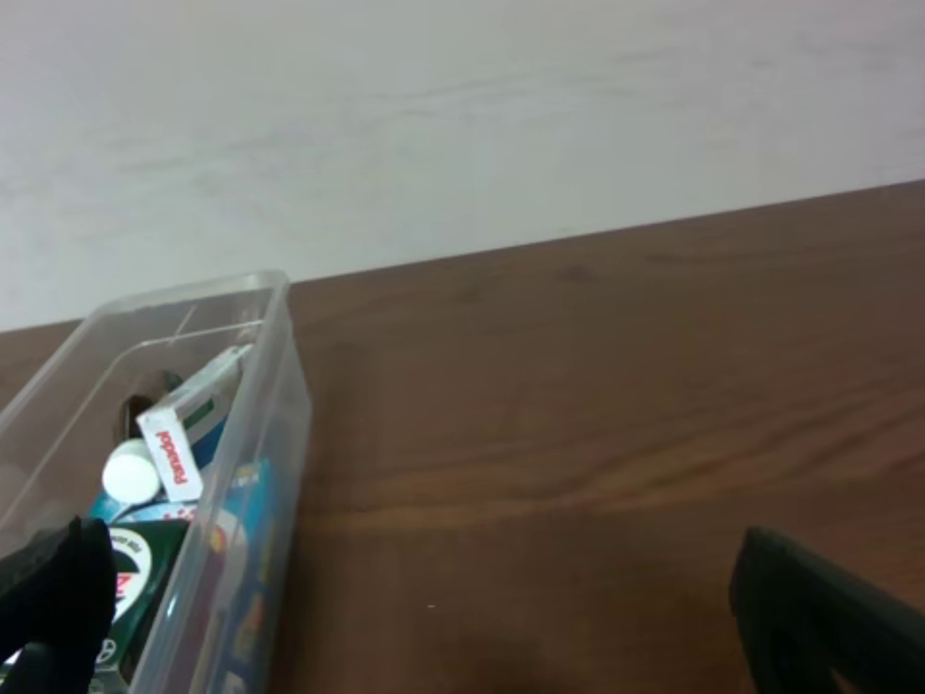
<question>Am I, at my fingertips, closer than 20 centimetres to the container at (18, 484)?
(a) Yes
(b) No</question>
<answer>(b) No</answer>
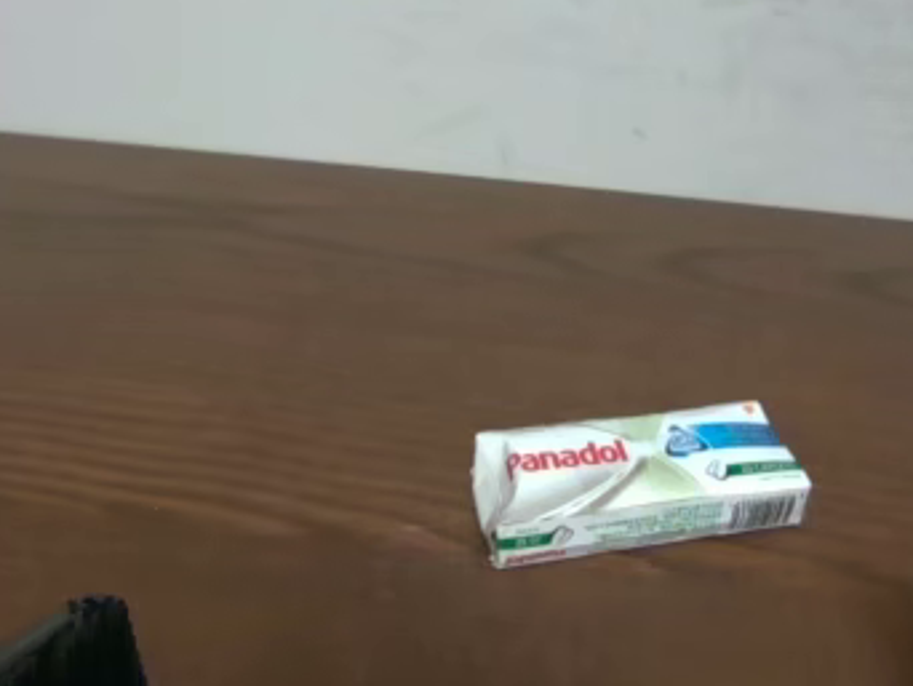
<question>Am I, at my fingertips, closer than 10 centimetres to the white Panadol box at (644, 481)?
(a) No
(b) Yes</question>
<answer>(a) No</answer>
